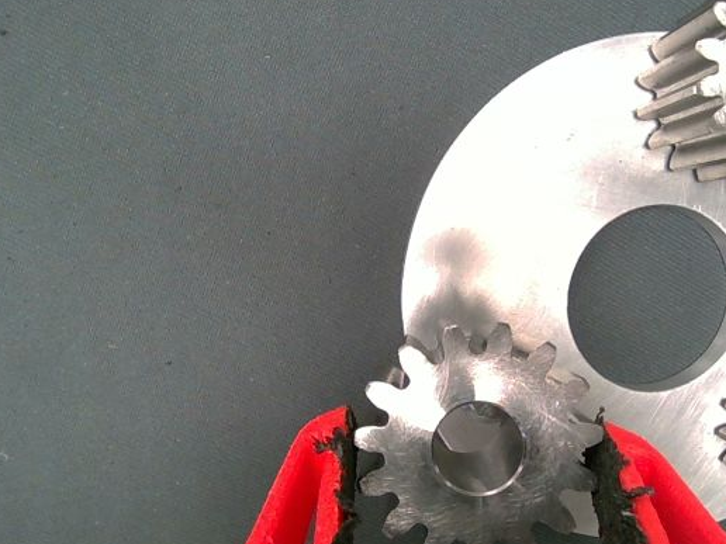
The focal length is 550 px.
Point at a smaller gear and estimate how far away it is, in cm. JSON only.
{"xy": [480, 443], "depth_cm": 9.4}
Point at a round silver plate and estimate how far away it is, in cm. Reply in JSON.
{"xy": [524, 239], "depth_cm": 14.3}
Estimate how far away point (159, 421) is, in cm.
14.7
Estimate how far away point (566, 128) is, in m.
0.14
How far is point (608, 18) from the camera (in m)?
0.14
